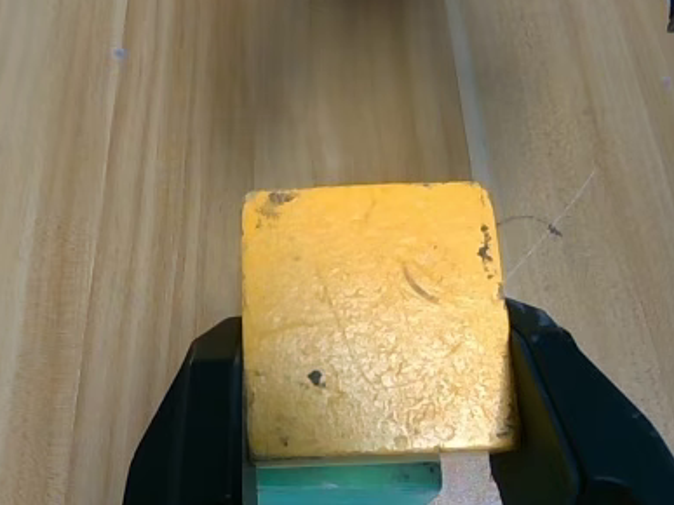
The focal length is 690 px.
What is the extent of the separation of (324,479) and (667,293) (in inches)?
6.52

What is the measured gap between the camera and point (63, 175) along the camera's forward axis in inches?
10.10

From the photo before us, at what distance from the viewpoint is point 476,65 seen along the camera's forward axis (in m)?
0.284

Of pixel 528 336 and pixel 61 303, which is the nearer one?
pixel 528 336

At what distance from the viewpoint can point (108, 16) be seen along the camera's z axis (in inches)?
11.62

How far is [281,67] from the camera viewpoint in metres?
0.283

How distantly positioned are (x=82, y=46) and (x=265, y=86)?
0.082 metres

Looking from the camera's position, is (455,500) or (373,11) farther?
(373,11)

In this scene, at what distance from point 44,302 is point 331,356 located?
0.168m

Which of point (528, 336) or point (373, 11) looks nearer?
point (528, 336)

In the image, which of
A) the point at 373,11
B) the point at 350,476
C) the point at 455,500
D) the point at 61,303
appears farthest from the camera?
the point at 373,11

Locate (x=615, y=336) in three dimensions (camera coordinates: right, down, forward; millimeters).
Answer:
(90, 28, 230)

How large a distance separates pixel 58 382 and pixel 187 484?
0.157m

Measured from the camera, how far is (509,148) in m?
0.265

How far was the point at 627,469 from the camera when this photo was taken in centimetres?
8.1

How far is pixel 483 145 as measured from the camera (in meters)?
0.266

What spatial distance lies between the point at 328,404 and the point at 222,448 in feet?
0.057

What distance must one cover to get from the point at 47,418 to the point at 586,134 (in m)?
0.217

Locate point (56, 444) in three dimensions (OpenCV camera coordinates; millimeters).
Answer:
(-89, 61, 207)

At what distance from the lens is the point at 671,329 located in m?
0.231

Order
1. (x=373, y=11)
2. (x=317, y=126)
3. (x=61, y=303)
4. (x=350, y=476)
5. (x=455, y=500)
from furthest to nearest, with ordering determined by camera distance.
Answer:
(x=373, y=11)
(x=317, y=126)
(x=61, y=303)
(x=455, y=500)
(x=350, y=476)

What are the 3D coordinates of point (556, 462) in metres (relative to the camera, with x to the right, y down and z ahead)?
(0.027, 0.026, 0.085)

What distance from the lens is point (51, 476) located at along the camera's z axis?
0.203m
